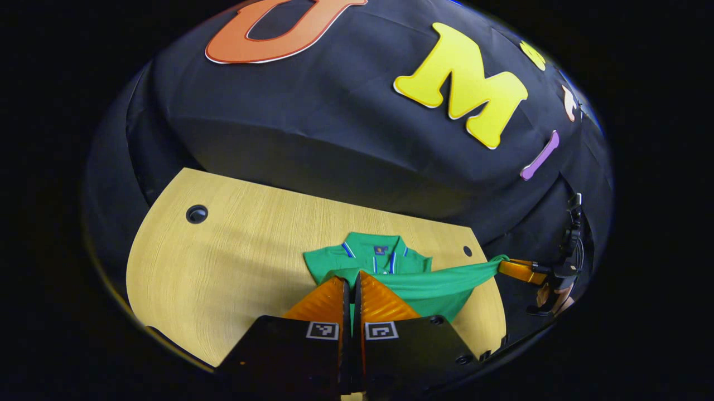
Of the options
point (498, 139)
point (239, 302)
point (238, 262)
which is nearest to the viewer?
point (239, 302)

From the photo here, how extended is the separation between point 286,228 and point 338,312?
30.8 cm

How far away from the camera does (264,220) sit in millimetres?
350

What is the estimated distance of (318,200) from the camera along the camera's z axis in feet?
1.524

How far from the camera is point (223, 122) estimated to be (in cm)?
25.9

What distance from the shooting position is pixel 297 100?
26.9 centimetres

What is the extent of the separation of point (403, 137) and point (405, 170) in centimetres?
9.6

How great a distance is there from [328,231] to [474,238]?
2.073 feet

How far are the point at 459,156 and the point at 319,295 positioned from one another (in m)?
0.454

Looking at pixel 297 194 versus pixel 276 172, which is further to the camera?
pixel 297 194

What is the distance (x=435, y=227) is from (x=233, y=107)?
70.0 centimetres

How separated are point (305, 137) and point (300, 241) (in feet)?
0.801

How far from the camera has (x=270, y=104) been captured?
0.262 metres

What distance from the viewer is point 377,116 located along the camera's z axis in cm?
31.2

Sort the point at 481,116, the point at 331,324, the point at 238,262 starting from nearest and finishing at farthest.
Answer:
the point at 331,324
the point at 238,262
the point at 481,116

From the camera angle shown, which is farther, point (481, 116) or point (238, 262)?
point (481, 116)

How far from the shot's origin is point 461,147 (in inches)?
14.43

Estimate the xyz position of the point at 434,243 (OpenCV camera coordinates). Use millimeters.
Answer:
(246, 140, 506)

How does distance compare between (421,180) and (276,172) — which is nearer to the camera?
(276,172)

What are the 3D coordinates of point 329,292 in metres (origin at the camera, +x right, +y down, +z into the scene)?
(-0.018, 0.070, 0.109)

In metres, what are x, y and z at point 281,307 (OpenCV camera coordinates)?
(-0.121, 0.194, 0.229)

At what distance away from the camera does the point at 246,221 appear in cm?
32.6

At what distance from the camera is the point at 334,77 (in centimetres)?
24.5
